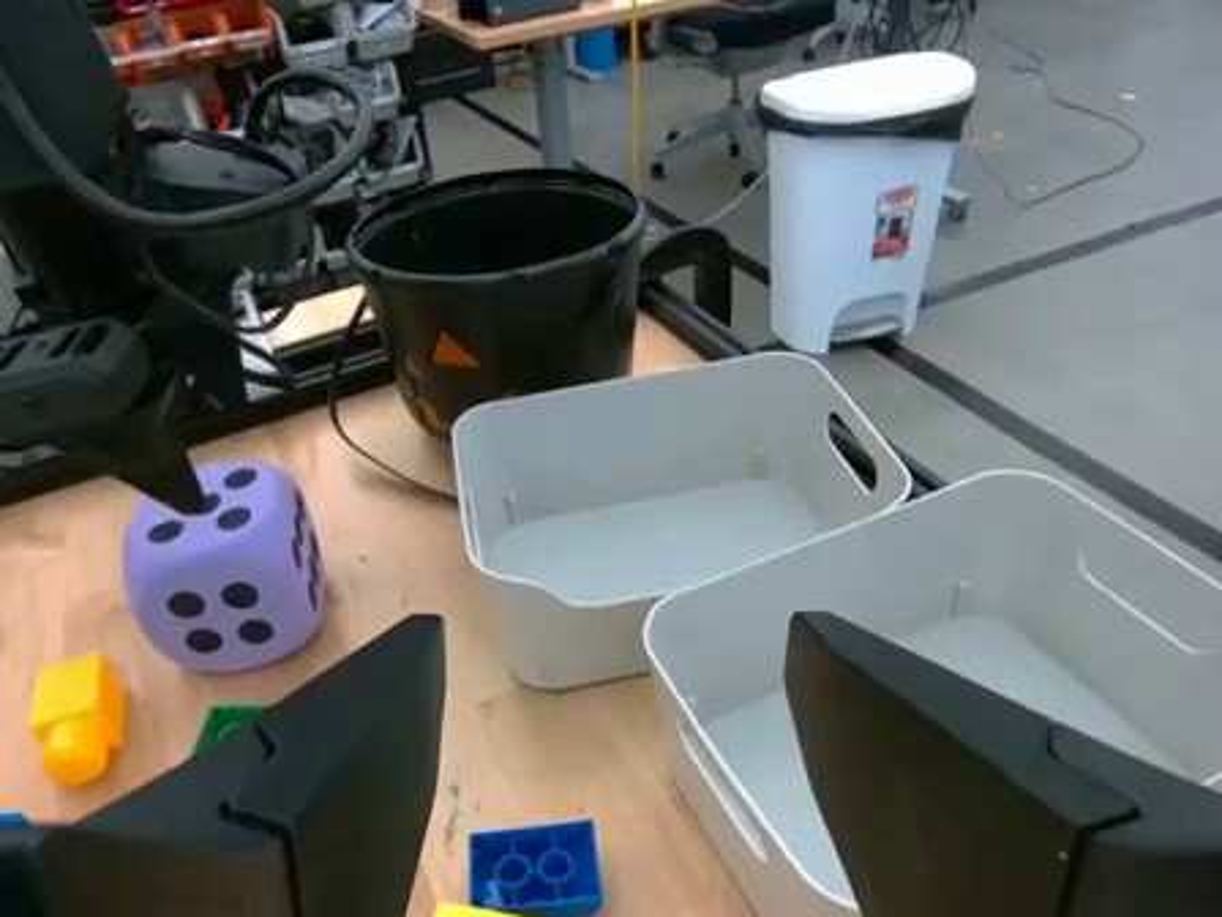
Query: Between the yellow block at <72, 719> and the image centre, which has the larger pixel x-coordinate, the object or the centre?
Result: the centre
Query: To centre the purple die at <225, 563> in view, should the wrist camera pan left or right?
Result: left
